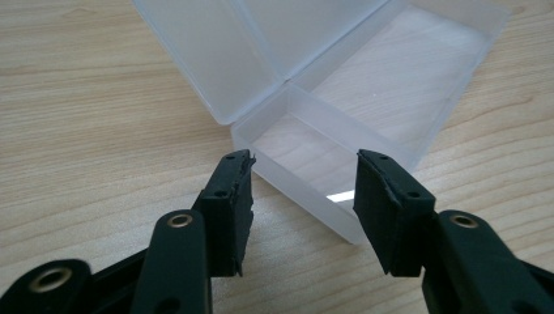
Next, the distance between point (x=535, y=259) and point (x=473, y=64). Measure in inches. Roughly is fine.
5 inches

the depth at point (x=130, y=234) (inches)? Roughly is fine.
4 inches

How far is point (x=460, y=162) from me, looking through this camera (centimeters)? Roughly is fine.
14 centimeters

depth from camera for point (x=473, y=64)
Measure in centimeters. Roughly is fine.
19 centimeters

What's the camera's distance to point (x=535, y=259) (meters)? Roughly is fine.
0.12 meters

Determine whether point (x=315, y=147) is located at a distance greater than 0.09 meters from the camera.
yes

